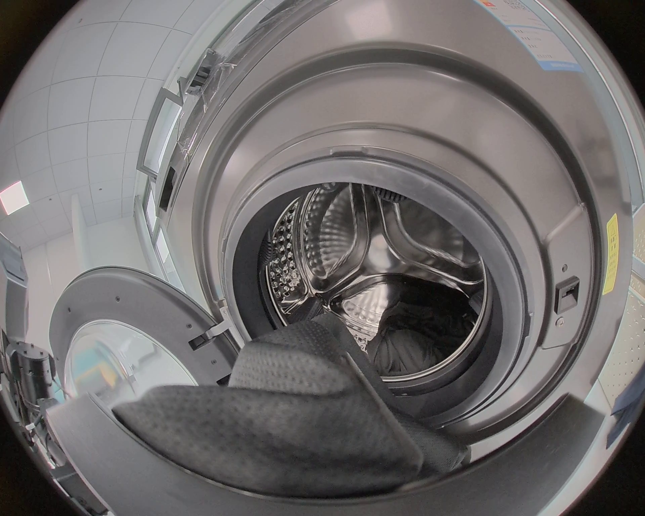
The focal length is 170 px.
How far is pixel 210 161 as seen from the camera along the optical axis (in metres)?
0.158

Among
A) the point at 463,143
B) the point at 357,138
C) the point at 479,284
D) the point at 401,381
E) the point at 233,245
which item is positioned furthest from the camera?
the point at 479,284

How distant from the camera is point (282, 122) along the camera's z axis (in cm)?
11.3

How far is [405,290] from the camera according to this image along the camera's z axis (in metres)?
0.400

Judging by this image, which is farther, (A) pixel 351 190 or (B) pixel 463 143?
(A) pixel 351 190

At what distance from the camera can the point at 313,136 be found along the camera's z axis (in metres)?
0.108

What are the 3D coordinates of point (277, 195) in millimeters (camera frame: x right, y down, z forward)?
(-36, -48, 130)

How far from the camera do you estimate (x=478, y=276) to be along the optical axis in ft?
1.025

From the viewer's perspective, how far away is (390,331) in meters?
0.386

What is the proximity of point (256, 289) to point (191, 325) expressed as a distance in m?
0.119

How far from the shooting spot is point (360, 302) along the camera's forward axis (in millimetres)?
482

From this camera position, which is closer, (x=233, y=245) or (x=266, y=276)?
(x=233, y=245)

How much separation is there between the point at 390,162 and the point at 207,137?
189 millimetres

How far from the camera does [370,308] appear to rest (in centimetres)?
47.5

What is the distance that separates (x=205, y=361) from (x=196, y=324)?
0.060 meters

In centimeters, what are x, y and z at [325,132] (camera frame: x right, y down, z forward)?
(0.2, -8.5, 10.4)

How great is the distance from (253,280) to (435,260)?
1.215 ft
